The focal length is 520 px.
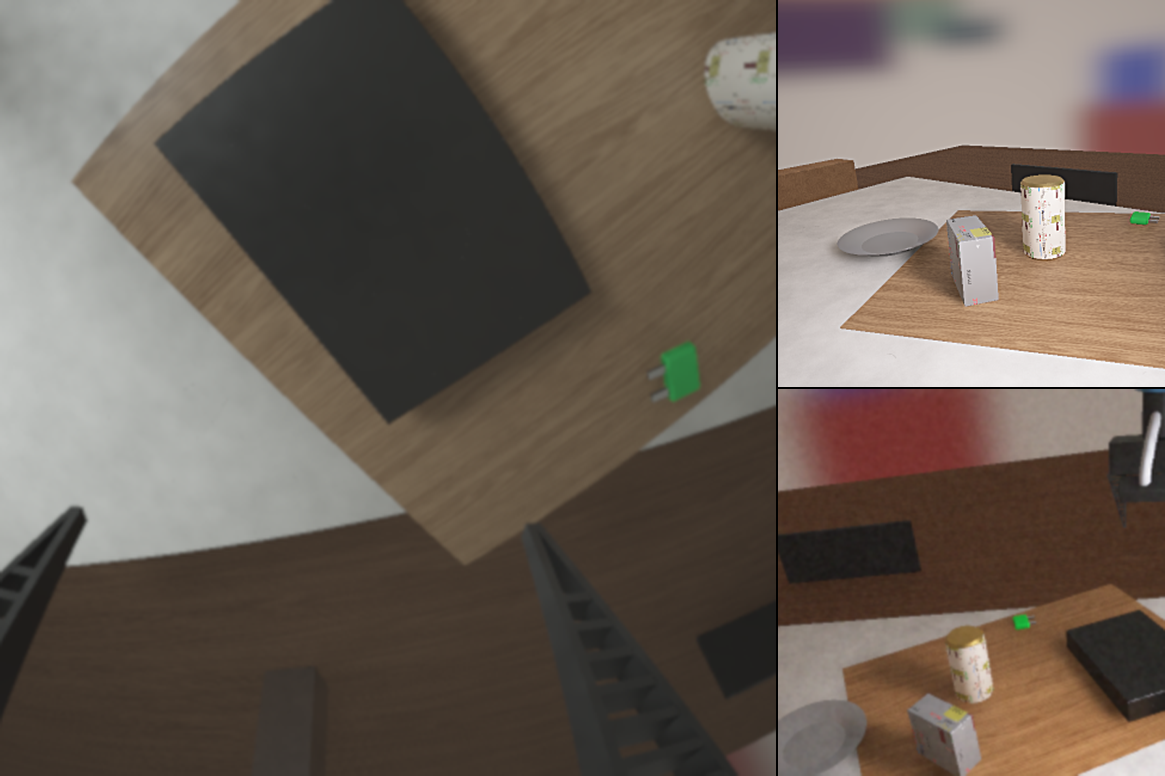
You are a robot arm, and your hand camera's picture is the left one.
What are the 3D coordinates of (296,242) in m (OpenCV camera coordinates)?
(-0.050, -0.081, 0.275)

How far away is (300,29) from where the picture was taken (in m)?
0.221

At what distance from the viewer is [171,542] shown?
426 millimetres

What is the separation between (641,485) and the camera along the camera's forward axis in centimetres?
129.7

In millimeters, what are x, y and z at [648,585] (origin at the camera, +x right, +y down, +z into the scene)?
(888, 658, 1508)

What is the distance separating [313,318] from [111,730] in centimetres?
265.8

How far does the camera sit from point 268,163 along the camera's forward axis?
0.832 ft

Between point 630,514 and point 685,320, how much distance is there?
1.164 metres

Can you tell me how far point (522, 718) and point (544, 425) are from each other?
2.108 meters

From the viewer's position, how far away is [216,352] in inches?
13.65

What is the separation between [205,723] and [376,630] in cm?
104.3

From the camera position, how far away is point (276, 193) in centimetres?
26.2

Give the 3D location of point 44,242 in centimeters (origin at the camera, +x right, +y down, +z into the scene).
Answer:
(-24.1, -10.4, 29.7)

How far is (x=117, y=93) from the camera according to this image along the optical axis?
0.259 m

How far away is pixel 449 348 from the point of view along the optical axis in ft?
1.019

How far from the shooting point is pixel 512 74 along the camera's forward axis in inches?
10.77

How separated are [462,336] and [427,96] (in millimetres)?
142
